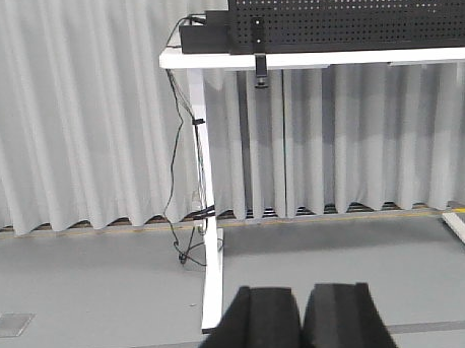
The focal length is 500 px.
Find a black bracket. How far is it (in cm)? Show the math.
Position in the image: (258, 21)
Edges: (257, 17), (262, 87)
Size in the image = sqrt((262 - 257)**2 + (87 - 17)**2) = 70 px
Actual size ~ 17.3 cm
Depth = focal length * actual size / size in the image = 500 * 17.3 / 70 = 123.6 cm
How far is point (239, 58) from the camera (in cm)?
128.1
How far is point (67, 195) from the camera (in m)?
2.120
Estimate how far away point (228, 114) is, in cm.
202.5
